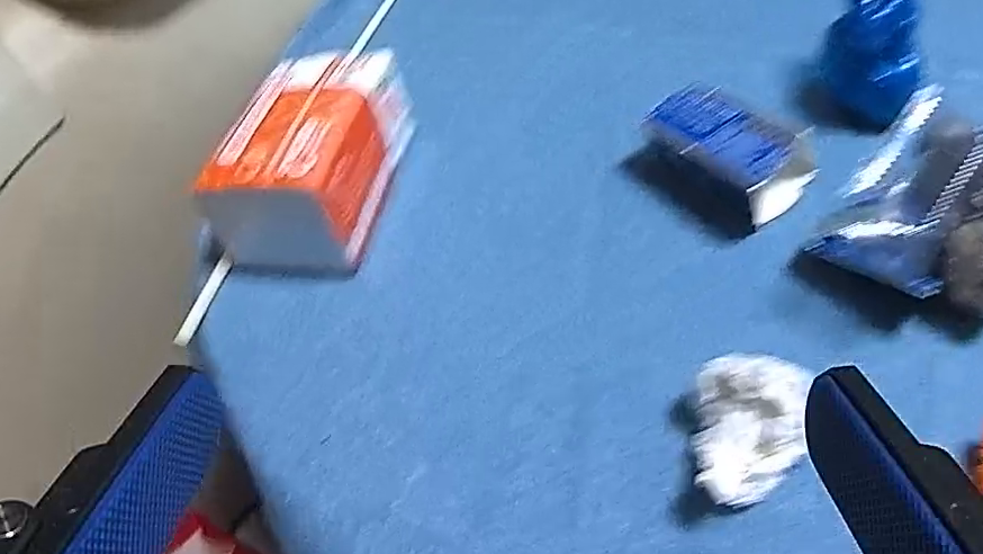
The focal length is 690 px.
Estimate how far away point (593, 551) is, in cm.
24.6
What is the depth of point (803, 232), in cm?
35.1
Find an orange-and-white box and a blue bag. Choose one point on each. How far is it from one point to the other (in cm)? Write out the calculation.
Orange-and-white box: at (314, 168), depth ≈ 34.8 cm
Blue bag: at (876, 33), depth ≈ 36.4 cm
Difference across the image ≈ 33.1 cm
Depth difference = 36.4 - 34.8 = 1.6 cm
Total distance = √(difference across the image² + depth difference²) = √(33.1² + 1.6²) = 33.1 cm
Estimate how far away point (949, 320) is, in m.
0.287
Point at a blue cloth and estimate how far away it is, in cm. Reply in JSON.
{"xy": [567, 528], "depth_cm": 25.6}
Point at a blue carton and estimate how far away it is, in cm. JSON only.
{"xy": [724, 151], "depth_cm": 35.5}
